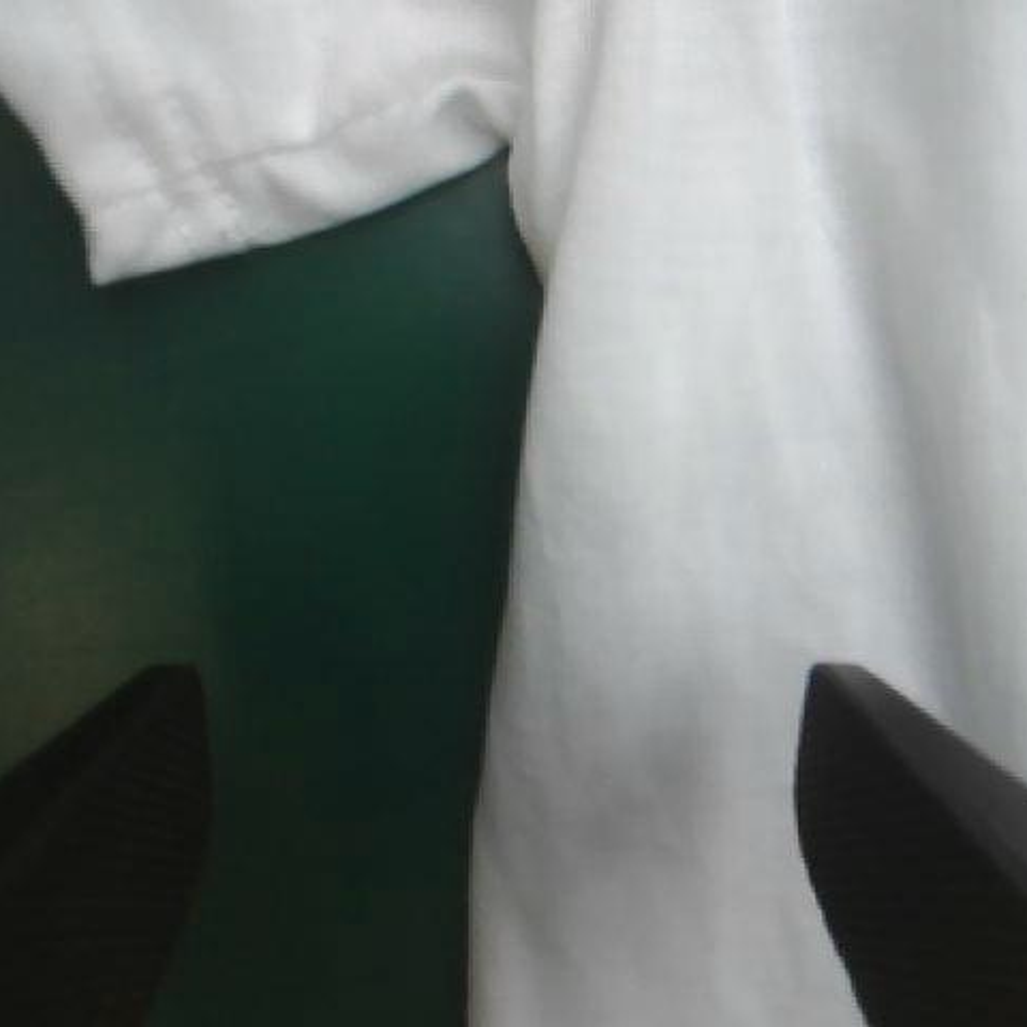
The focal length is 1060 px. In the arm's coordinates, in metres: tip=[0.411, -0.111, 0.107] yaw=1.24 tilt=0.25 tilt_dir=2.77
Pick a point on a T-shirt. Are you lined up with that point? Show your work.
T-shirt: pixel (863, 247)
Going straight down, the gripper lands at: (510, 685)
Error right in the image ≈ 0.046 m
Error up in the image ≈ 0.056 m
Image right, in the arm's axes = (cos(yaw), sin(yaw)) = (cos(1.24), sin(1.24)) = (0.325, 0.946)
Image up, in the arm's axes = (-sin(yaw), cos(yaw)) = (-0.946, 0.325)
Move = error right * image right + error up * image up = 0.046 * (0.325, 0.946) + 0.056 * (-0.946, 0.325) = (-0.038, 0.062) m
Goal = tip + move = (0.411, -0.111) + (-0.038, 0.062) = (0.373, -0.049) m
Distance to move = sqrt((-0.038)^2 + 0.062^2) = 0.073 m
Lined up (within 0.02 m)? 0.073 >= 0.02, so no
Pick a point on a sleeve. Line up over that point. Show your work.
Sleeve: pixel (202, 129)
Going straight down, the gripper lands at: (510, 685)
Error right in the image ≈ -0.038 m
Error up in the image ≈ 0.073 m
Image right, in the arm's axes = (cos(yaw), sin(yaw)) = (cos(1.24), sin(1.24)) = (0.325, 0.946)
Image up, in the arm's axes = (-sin(yaw), cos(yaw)) = (-0.946, 0.325)
Move = error right * image right + error up * image up = -0.038 * (0.325, 0.946) + 0.073 * (-0.946, 0.325) = (-0.081, -0.012) m
Goal = tip + move = (0.411, -0.111) + (-0.081, -0.012) = (0.330, -0.123) m
Distance to move = sqrt((-0.081)^2 + (-0.012)^2) = 0.082 m
Lined up to begin with (within 0.02 m)? 0.082 >= 0.02, so no
